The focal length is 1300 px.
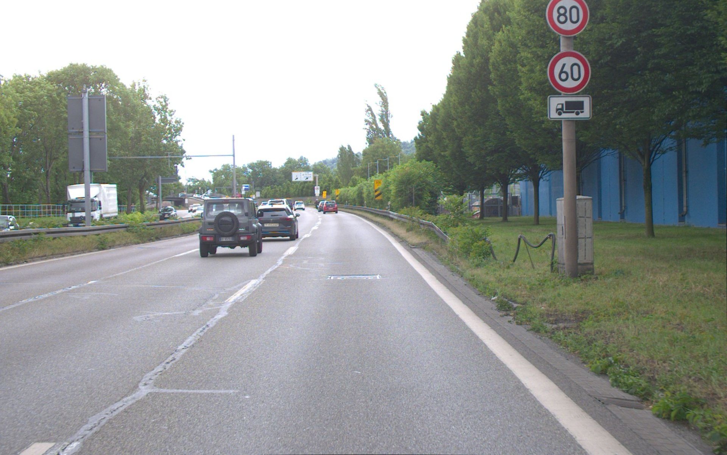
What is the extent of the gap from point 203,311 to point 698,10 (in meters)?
13.0

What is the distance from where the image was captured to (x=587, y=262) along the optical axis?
73.5ft

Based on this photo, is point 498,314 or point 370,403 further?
point 498,314

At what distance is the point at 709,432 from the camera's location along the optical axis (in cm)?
871

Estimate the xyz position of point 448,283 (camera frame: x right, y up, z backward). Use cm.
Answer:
(168, -115, -2478)

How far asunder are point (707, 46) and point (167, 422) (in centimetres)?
2040

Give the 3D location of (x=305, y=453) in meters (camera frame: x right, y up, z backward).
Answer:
(-0.34, -1.39, -7.90)

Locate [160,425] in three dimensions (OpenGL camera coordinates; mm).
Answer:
(-1400, -1405, -9056)

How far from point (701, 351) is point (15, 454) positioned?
6728 millimetres

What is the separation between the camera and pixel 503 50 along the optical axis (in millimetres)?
65455

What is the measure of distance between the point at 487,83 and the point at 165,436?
193 ft

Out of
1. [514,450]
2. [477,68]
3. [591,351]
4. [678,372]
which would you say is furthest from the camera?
[477,68]

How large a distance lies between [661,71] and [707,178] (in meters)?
25.8

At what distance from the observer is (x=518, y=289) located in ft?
71.6

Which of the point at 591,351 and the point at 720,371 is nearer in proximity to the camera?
the point at 720,371

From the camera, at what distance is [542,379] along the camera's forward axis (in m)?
11.5

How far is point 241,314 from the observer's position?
18024 millimetres

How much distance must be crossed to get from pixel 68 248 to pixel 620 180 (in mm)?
43110

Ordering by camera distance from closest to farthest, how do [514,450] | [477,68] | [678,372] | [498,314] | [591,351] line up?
[514,450], [678,372], [591,351], [498,314], [477,68]

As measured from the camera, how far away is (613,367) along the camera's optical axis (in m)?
11.8

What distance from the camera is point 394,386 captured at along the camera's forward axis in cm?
1103

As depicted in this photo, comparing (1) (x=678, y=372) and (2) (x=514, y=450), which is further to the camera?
(1) (x=678, y=372)

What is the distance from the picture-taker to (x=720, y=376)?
10.3m
